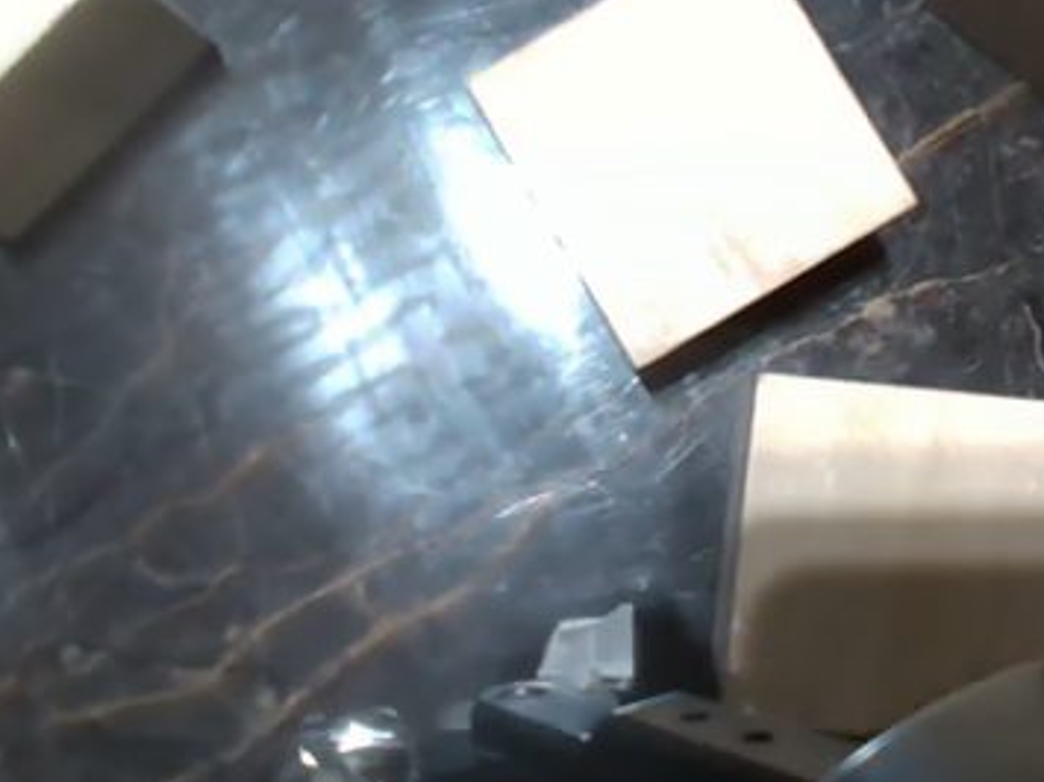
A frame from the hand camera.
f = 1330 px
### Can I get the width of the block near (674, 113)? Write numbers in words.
Two inches.

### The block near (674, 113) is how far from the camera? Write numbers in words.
Nine inches.

